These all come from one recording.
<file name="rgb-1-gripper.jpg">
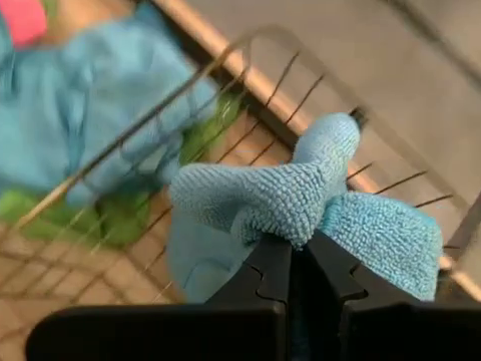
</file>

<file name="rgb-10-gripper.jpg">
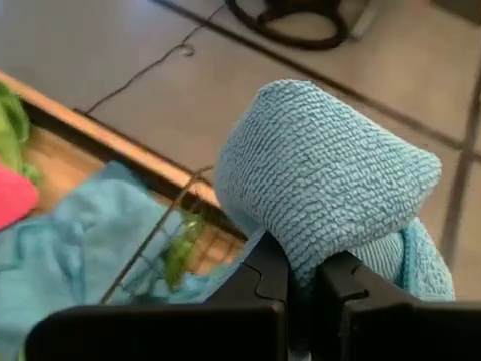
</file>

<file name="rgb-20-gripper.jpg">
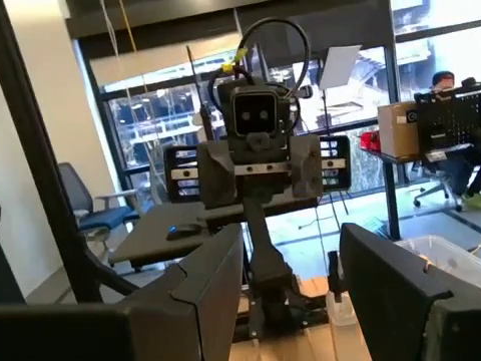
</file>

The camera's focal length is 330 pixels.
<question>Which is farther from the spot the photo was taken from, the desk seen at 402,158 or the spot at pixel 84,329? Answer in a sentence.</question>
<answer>The farther one is the desk seen at 402,158.</answer>
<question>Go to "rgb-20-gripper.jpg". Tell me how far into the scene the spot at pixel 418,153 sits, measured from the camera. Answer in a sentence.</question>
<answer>I'd estimate 2.14 metres.</answer>
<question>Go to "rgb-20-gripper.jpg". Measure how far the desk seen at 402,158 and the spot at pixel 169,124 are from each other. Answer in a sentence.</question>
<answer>It's about 2.41 metres.</answer>
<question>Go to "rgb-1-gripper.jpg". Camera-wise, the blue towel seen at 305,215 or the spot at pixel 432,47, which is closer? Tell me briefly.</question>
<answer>The blue towel seen at 305,215, I think.</answer>
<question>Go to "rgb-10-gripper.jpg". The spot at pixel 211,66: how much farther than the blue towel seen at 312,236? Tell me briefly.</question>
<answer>Approximately 1.70 metres.</answer>
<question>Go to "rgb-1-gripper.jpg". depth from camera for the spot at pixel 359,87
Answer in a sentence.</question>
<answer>The depth is 1.38 metres.</answer>
